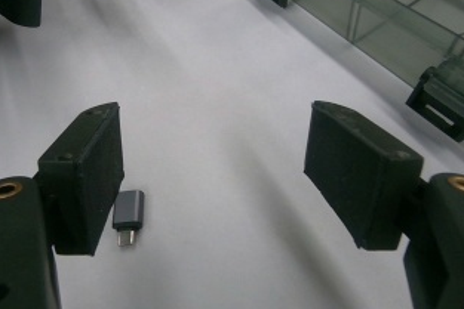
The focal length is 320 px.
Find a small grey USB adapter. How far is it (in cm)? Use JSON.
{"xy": [131, 198], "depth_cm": 15.9}
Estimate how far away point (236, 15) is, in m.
0.209
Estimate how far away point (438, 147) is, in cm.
13.9
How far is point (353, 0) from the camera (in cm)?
15.0
